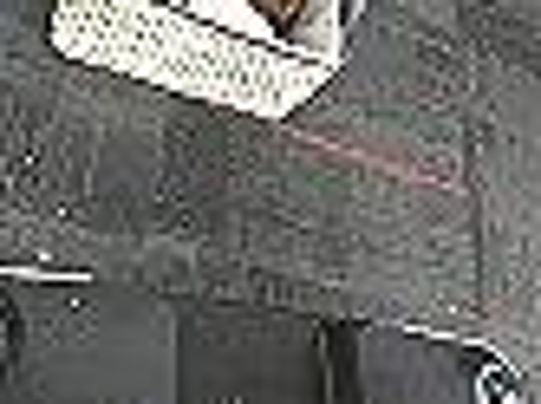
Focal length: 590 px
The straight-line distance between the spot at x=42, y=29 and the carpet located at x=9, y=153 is 201mm.
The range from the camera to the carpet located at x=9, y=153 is 736mm.
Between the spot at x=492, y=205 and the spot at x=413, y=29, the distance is 400mm.
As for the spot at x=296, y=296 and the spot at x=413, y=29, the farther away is the spot at x=413, y=29.
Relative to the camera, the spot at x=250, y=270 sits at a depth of 878mm.
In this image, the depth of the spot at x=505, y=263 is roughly 1178mm.
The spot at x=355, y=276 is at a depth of 978mm.
